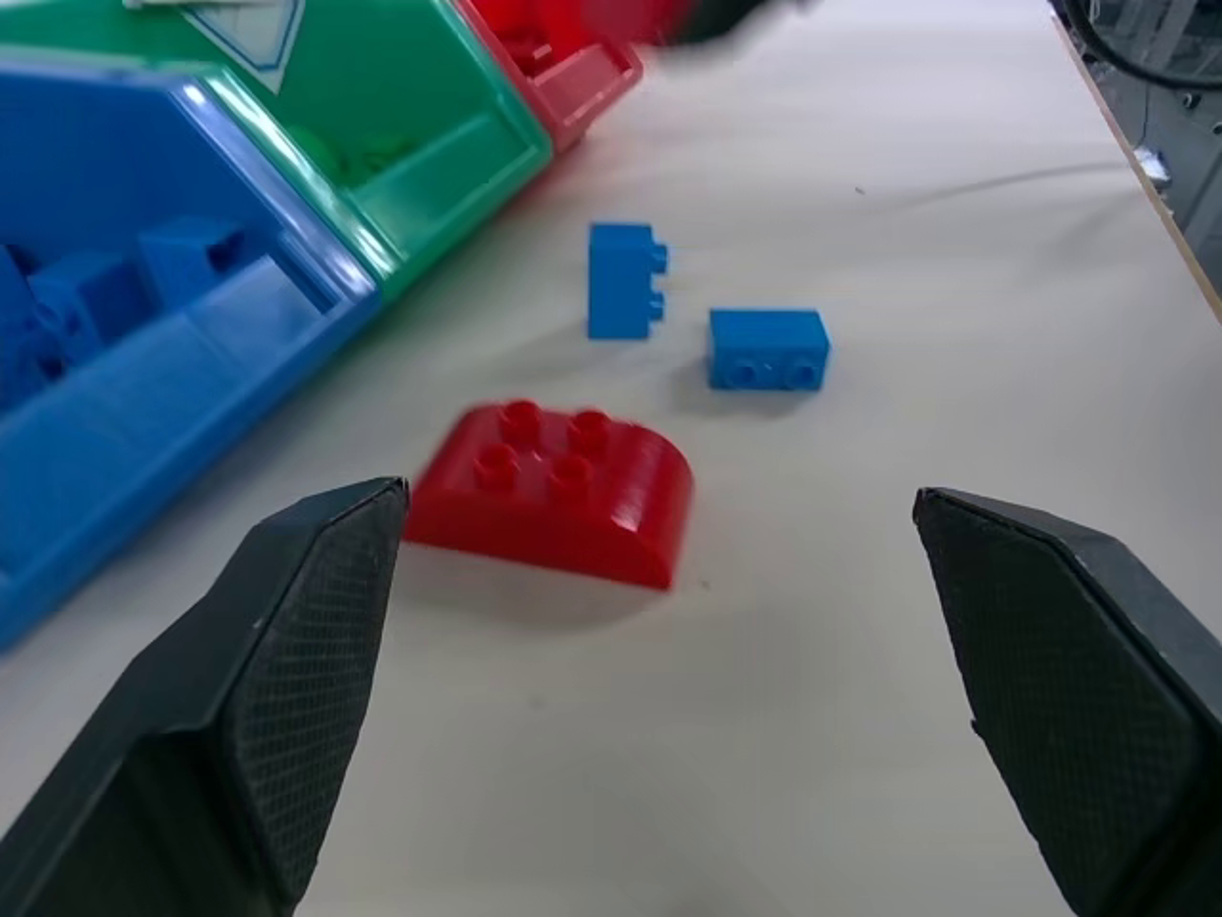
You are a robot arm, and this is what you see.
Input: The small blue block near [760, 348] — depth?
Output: 0.197 metres.
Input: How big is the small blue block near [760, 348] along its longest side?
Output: 0.031 metres.
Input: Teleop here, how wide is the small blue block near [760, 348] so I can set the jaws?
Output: 0.022 metres.
